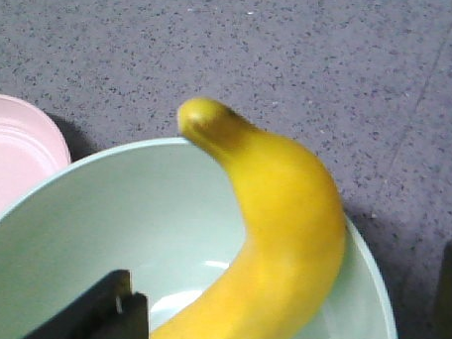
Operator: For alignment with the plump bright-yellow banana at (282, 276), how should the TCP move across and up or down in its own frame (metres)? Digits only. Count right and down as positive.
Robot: [-0.002, 0.031]
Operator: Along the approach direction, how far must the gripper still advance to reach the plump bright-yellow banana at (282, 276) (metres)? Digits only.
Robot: 0.059
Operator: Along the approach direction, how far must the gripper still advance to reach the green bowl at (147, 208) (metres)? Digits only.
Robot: 0.139
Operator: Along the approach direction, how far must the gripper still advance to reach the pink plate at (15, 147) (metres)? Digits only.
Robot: 0.238
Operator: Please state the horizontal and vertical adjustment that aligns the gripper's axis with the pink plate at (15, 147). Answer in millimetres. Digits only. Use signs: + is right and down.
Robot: [-194, 40]
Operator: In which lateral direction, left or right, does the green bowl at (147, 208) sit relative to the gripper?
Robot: left
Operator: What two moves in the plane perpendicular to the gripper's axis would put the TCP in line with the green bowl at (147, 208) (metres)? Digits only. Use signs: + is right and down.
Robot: [-0.074, 0.041]
